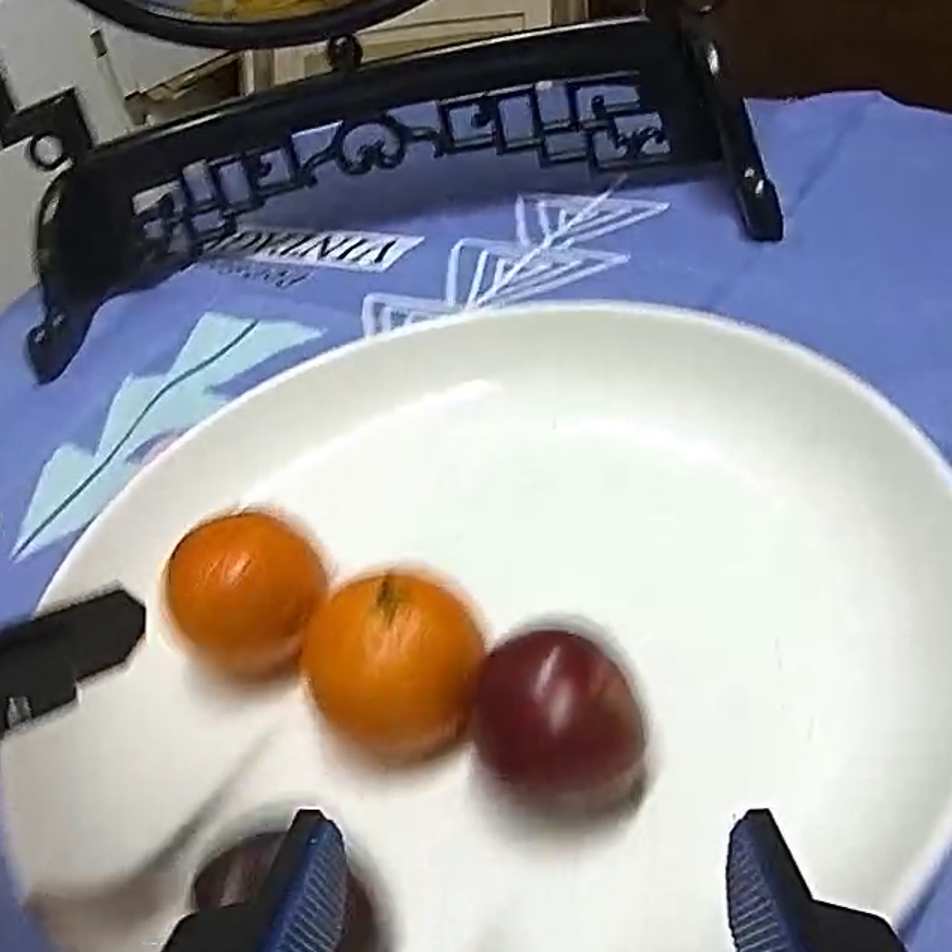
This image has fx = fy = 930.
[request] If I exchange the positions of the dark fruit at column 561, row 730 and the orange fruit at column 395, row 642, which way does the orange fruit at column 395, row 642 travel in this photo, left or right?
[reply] Right
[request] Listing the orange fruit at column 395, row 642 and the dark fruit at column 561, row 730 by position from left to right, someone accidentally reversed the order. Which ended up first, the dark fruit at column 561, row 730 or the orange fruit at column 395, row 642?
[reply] The dark fruit
